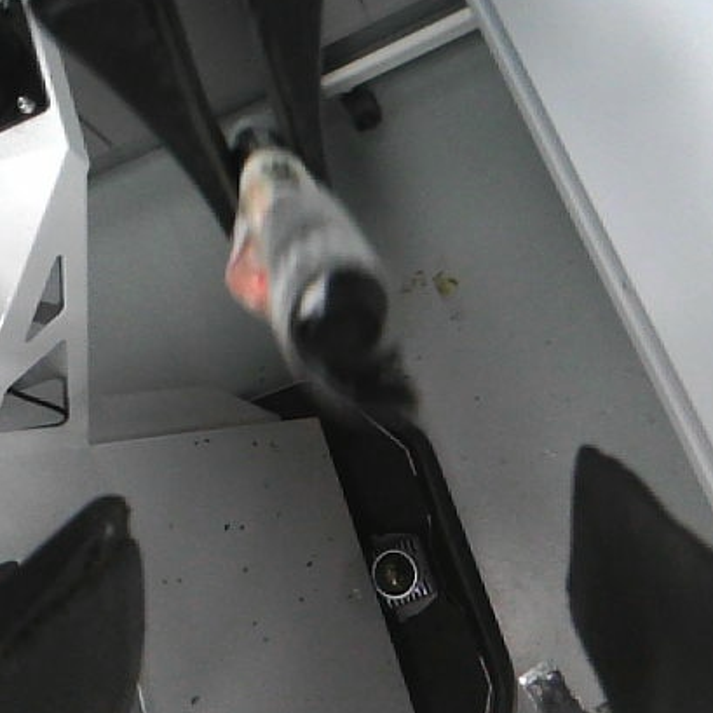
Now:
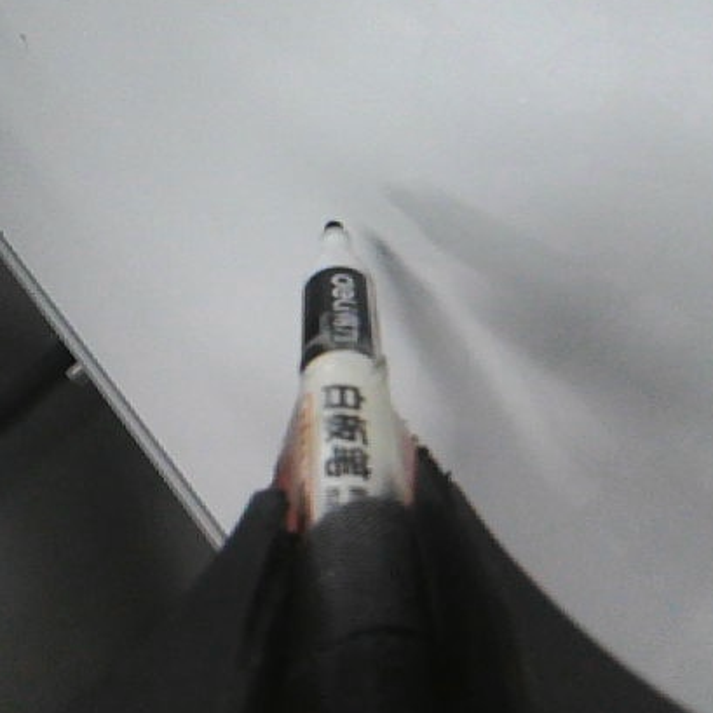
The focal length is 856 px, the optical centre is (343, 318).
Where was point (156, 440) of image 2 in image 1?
[555, 133]
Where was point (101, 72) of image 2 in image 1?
out of view
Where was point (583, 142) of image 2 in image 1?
out of view
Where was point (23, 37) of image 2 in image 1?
out of view
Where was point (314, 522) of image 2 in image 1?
on the gripper
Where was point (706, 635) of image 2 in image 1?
out of view
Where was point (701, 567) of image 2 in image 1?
out of view
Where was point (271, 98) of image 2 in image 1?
out of view
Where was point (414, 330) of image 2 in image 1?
out of view
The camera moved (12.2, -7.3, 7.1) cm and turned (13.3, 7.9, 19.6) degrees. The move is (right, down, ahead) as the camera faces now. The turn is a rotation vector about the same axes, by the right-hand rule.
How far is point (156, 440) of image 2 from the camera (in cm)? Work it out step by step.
Same point in image 1: (555, 133)
Lens distortion: small
Corrected for the turn = (555, 133) rotated by (-13.3, -7.9, -19.6) degrees = (393, 295)
Parallax in x = 393 - 156 = 237 px
Pixels from centre = 393 - 343 = 50 px
Depth = (focal length × move right - pixels from centre × move ahead) / parallax = (856 × 12.2 - 50 × 7.1) / 237 = (10443.2 - 355) / 237 = 10088.2 / 237 = 42.6 cm
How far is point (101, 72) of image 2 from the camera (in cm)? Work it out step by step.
Same point in image 1: out of view, so can't triangulate
Estimated depth ≈ 31.5 cm
